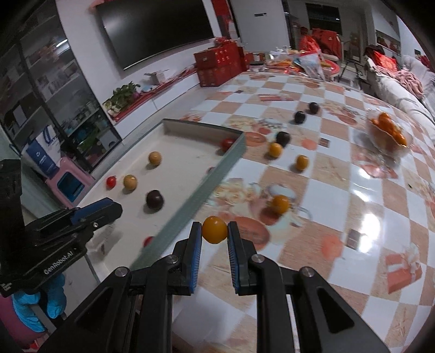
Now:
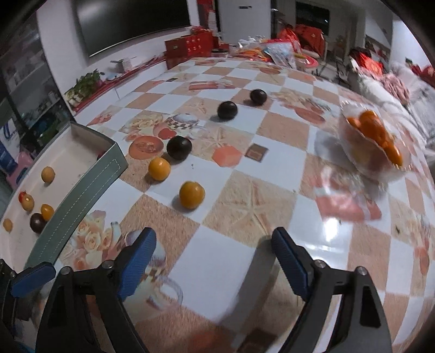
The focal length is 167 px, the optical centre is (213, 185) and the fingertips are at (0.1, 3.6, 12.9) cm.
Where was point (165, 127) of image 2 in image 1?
[261, 127]
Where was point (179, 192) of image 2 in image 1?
[295, 161]
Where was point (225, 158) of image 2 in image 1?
[309, 145]
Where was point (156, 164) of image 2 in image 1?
[274, 147]
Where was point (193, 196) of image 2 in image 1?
[305, 162]
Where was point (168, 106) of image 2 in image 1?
[252, 112]
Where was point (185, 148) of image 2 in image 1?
[286, 139]
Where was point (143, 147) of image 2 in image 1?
[251, 139]
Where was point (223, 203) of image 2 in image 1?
[316, 168]
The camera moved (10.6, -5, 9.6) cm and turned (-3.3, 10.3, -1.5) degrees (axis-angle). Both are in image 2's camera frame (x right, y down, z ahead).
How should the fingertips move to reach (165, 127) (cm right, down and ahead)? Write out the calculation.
Match in image 1: (261, 127)
Lens distortion: too large to triangulate
Estimated depth ≈ 21.1 cm
Right of the camera ≈ -6.5 cm
Down from the camera ≈ -7.9 cm
Offset = (right, down, depth) - fingertips = (-6.5, -7.9, 21.1) - (0.1, 3.6, 12.9) = (-6.6, -11.5, 8.2) cm
Between the fingers? no
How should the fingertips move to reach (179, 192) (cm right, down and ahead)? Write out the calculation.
Match in image 1: (295, 161)
Lens distortion: too large to triangulate
Estimated depth ≈ 13.6 cm
Right of the camera = (x - centre x) · depth / focal length = (179 - 213) · 13.6 / 167 = -2.8 cm
Down from the camera = (y - centre y) · depth / focal length = (192 - 185) · 13.6 / 167 = 0.6 cm
Offset = (right, down, depth) - fingertips = (-2.8, 0.6, 13.6) - (0.1, 3.6, 12.9) = (-2.9, -3.0, 0.7) cm
Between the fingers? no
